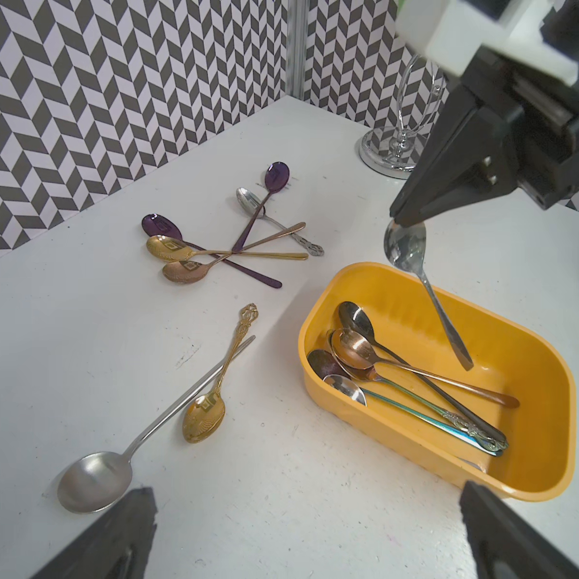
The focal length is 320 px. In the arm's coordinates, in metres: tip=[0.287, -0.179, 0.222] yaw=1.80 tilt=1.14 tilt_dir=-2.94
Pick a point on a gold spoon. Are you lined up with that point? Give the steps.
Gold spoon: at (203, 415)
Where the gripper would land if lowered straight down: (276, 549)
Error right in the image ≈ -0.069 m
Error up in the image ≈ 0.096 m
Image right, in the arm's axes = (cos(yaw), sin(yaw)) = (cos(1.80), sin(1.80)) = (-0.227, 0.974)
Image up, in the arm's axes = (-sin(yaw), cos(yaw)) = (-0.974, -0.227)
Move = error right × image right + error up × image up = -0.069 × (-0.227, 0.974) + 0.096 × (-0.974, -0.227) = (-0.078, -0.089) m
Goal = tip + move = (0.287, -0.179) + (-0.078, -0.089) = (0.209, -0.268) m
Distance to move = √((-0.078)² + (-0.089)²) = 0.118 m
Lined up (within 0.02 m)? 0.118 ≥ 0.02, so no
